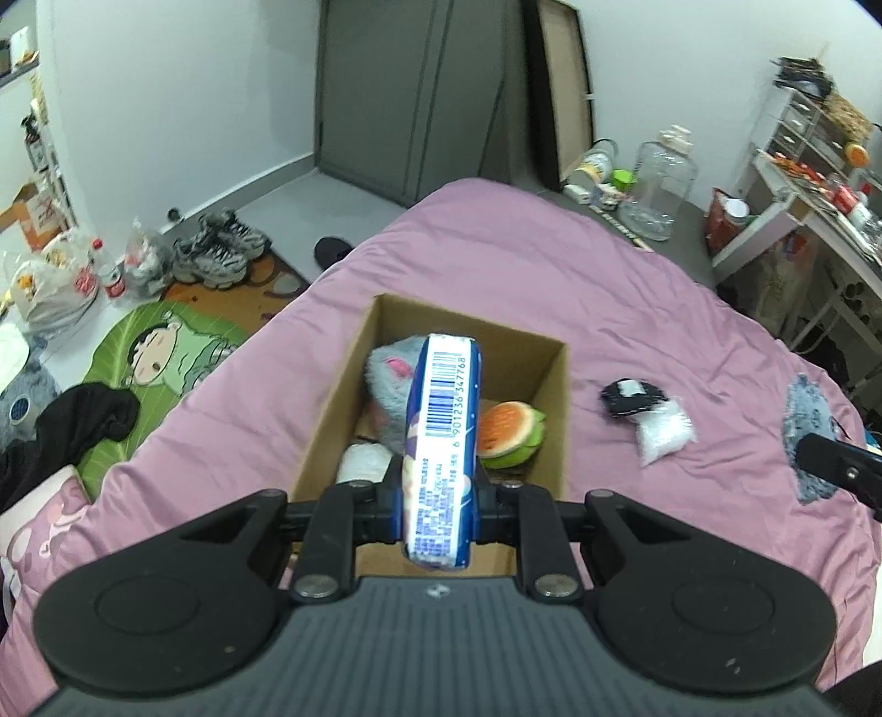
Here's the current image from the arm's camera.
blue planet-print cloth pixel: not in this picture
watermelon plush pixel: (509,433)
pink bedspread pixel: (551,265)
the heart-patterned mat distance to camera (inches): can't see any heart-patterned mat
